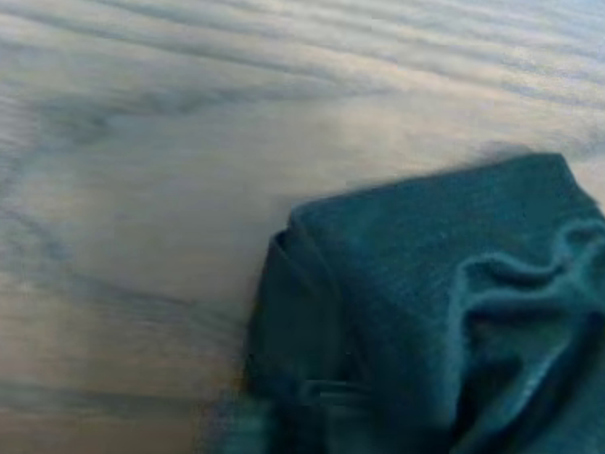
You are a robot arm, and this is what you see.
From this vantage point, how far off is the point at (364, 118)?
14.3cm.
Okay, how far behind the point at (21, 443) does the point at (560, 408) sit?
2.7cm.
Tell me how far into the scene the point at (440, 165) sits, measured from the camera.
14.3cm.
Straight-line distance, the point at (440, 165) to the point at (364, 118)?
2.4cm.
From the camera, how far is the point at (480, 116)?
15.6cm.
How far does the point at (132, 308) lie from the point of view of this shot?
10.4cm.
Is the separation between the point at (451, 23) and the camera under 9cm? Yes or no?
No.
